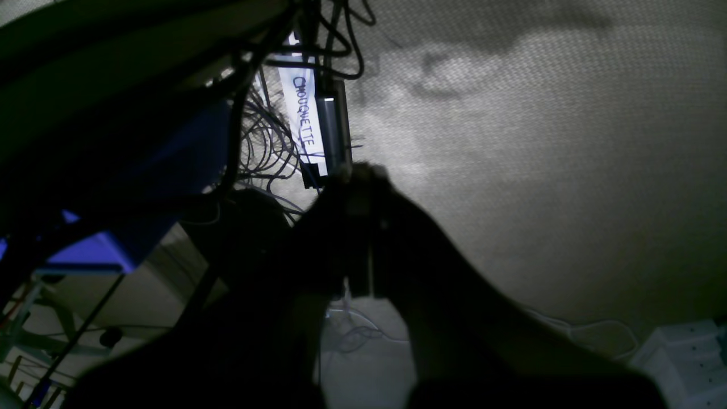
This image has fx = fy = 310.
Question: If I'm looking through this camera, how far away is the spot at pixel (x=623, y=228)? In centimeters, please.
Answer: 79.2 cm

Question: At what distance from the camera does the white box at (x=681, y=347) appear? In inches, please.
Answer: 36.3 in

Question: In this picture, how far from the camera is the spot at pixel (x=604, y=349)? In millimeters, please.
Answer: 1100 mm

